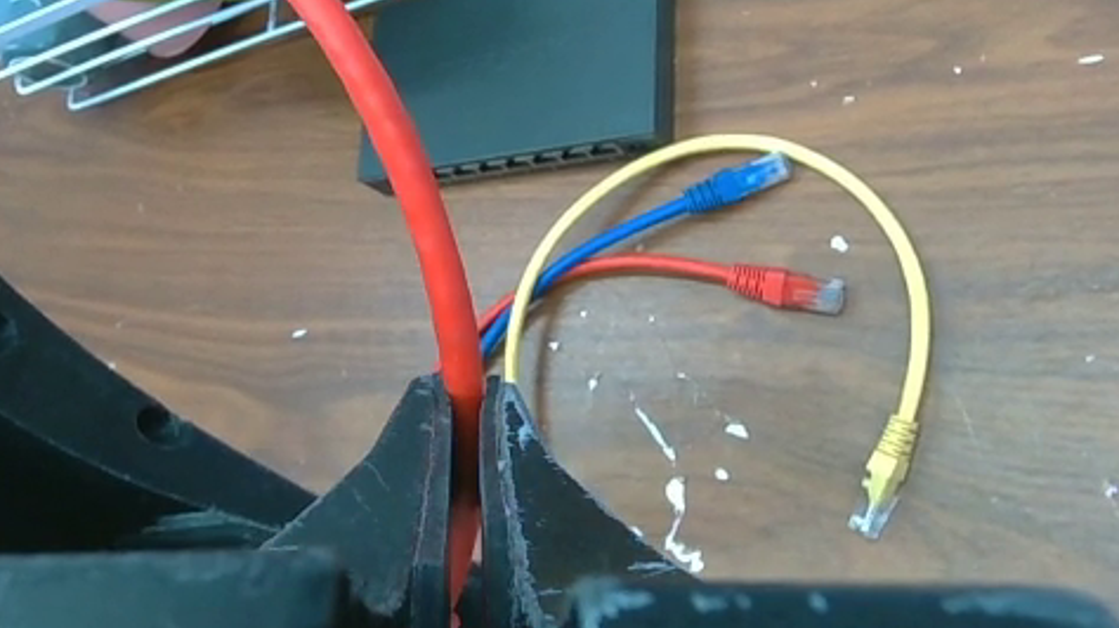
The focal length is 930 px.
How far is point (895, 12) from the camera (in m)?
0.38
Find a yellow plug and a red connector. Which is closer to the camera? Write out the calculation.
Yellow plug: pixel (891, 461), depth ~ 32.4 cm
Red connector: pixel (780, 289), depth ~ 36.2 cm
Compare the depths: 32.4 < 36.2
Closer to the camera: yellow plug
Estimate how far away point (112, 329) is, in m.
0.58
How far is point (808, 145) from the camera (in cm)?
38.2
